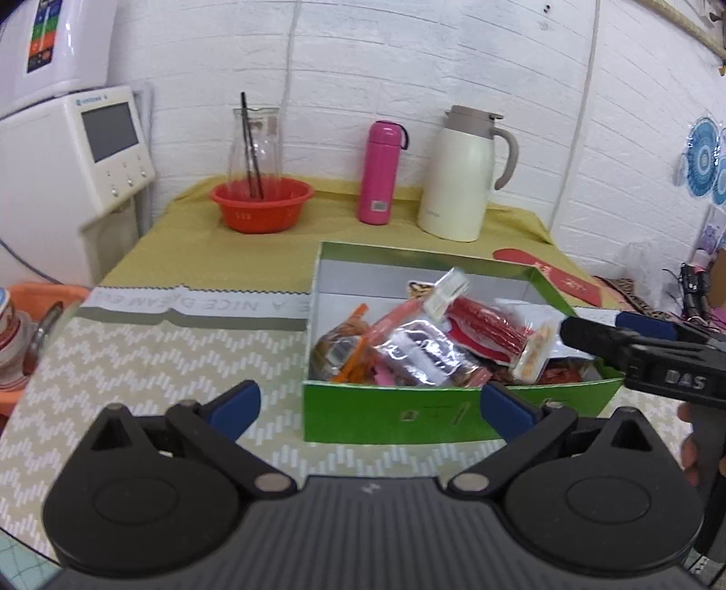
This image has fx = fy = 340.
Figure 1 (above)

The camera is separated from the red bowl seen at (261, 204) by 48 centimeters.
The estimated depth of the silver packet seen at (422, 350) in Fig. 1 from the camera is 26 centimeters.
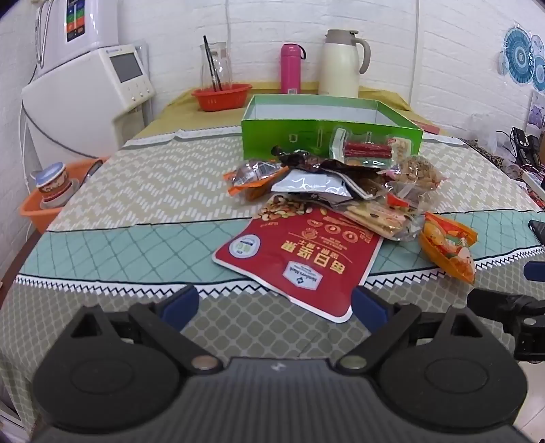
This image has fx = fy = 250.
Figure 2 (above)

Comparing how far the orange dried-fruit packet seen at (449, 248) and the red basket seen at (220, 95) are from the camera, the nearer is the orange dried-fruit packet.
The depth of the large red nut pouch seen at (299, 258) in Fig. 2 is 21 centimeters.
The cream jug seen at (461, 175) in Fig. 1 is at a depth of 58 centimeters.
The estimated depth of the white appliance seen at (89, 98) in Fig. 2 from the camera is 51 centimeters.
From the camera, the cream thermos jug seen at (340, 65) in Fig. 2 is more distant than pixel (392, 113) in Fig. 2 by 21 centimeters.
